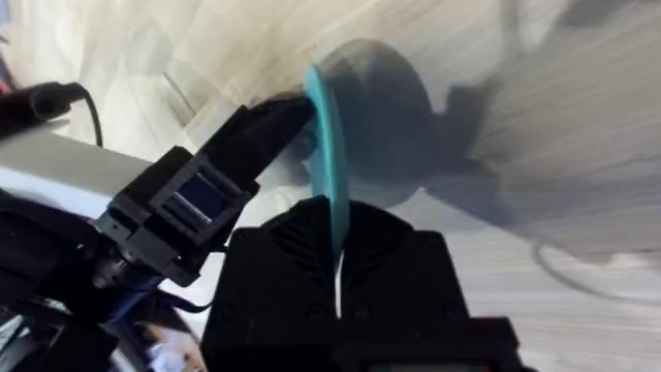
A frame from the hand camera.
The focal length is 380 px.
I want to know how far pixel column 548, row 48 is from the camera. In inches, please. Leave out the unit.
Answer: 6
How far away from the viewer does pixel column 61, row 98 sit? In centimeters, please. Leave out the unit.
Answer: 29
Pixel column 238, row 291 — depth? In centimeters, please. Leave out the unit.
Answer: 12
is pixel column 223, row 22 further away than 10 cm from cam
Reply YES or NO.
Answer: YES.
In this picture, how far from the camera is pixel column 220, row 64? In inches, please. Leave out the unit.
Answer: 11
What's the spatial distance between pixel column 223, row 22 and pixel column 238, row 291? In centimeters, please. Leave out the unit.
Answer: 20
